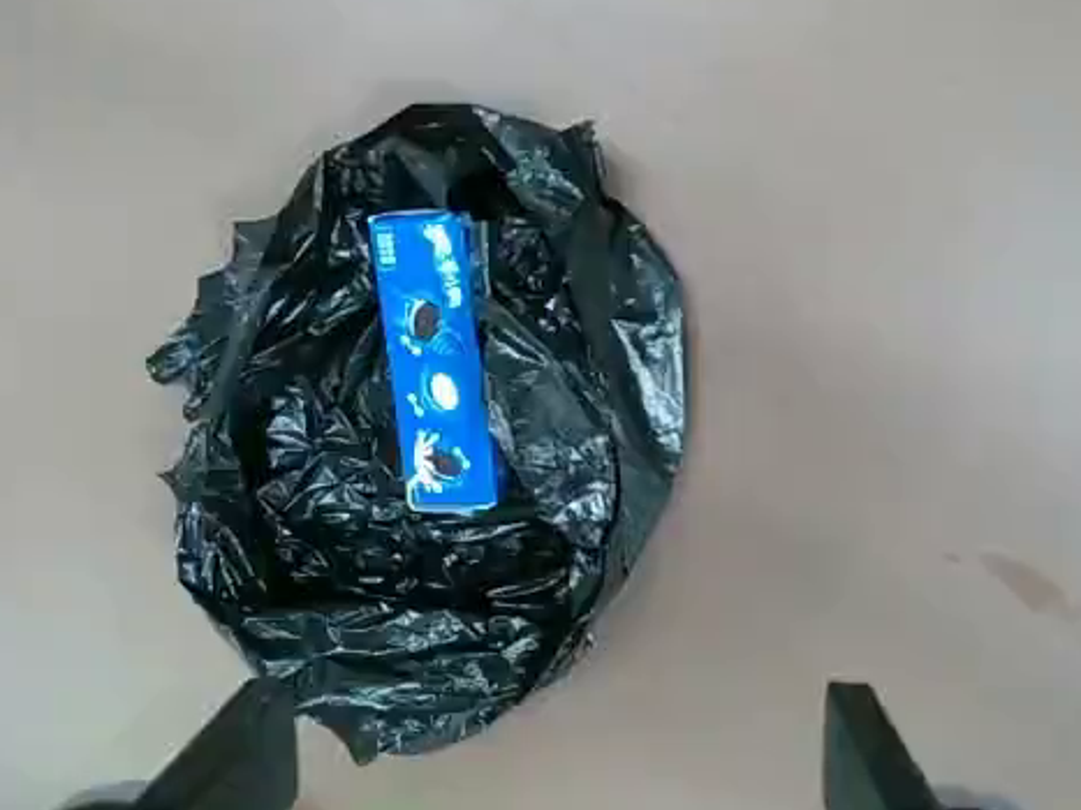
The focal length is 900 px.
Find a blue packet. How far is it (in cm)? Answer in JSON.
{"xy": [420, 246], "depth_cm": 49.2}
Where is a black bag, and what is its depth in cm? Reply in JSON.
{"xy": [410, 623], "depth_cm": 57.4}
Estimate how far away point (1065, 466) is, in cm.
57.0
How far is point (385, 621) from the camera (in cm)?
57.4
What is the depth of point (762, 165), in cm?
53.1
